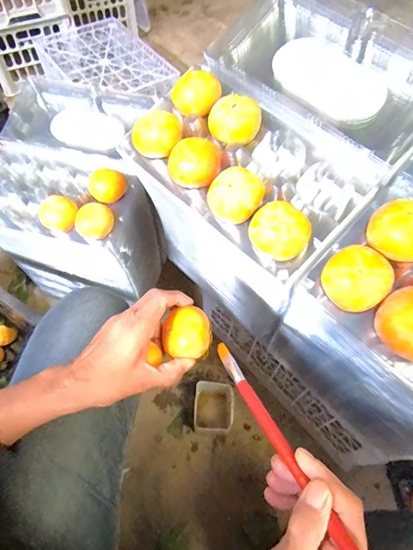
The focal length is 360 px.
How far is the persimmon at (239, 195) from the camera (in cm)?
35.6
